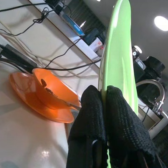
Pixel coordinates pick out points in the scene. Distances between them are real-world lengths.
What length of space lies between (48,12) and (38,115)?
0.375 meters

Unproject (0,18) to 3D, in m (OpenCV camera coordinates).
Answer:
(-0.301, -0.235, 0.518)

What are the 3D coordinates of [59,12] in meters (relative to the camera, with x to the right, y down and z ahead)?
(-0.094, -0.274, 0.542)

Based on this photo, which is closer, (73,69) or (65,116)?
(65,116)

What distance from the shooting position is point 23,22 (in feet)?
1.795

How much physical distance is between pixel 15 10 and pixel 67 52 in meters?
0.239

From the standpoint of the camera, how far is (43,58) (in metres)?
0.594

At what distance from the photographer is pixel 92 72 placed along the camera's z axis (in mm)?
696

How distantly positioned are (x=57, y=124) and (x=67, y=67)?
0.312m

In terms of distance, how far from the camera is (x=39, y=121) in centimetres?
34.3

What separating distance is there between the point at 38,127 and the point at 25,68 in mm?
280

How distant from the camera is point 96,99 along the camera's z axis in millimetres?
76

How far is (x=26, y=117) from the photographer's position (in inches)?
12.55

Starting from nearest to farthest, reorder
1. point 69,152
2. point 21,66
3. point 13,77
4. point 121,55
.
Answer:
point 69,152 < point 121,55 < point 13,77 < point 21,66

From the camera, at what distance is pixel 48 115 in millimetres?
379

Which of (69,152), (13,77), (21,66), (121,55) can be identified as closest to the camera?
(69,152)

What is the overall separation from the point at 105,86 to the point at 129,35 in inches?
5.78

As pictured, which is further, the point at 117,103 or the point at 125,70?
the point at 125,70

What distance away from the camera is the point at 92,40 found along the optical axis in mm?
675

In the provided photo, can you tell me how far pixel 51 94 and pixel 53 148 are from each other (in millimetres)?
131

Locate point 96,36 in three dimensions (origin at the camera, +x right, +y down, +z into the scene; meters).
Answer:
(0.060, -0.227, 0.675)

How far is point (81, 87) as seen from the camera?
71.0 centimetres

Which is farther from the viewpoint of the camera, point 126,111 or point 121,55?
point 121,55
